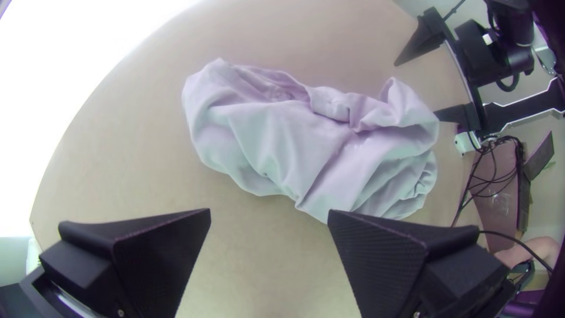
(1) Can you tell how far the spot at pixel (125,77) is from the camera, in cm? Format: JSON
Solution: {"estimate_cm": 29.6}
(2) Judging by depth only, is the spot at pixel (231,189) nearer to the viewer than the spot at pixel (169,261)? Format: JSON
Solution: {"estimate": false}
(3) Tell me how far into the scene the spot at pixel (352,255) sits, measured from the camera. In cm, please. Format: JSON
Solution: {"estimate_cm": 8.1}
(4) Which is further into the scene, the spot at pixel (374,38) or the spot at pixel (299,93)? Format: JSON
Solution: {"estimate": "spot at pixel (374,38)"}
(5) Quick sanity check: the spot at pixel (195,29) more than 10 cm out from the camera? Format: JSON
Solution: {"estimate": true}
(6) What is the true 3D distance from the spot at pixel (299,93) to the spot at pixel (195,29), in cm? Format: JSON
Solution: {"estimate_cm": 25.4}
